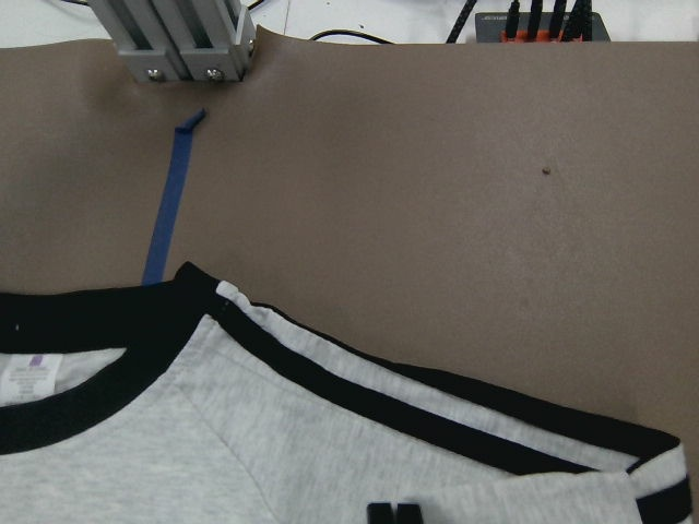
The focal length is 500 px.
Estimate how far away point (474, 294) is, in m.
0.23
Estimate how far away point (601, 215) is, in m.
0.24
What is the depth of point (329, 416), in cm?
21.0
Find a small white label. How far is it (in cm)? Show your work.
Position in the image: (27, 379)
Endpoints: (31, 354), (31, 401)
Size in pixels = 401 − 354 = 47 px
Actual size ≈ 2.1 cm
Depth = focal length × actual size / size in pixels = 500 × 2.1 / 47 = 22.3 cm
